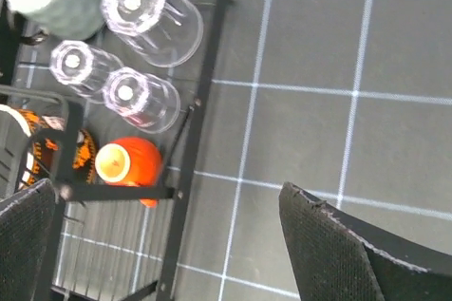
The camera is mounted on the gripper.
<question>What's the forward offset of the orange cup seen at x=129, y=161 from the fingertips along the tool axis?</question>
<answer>Approximately 5.7 in.</answer>
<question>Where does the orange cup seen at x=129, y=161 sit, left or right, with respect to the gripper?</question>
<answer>left</answer>
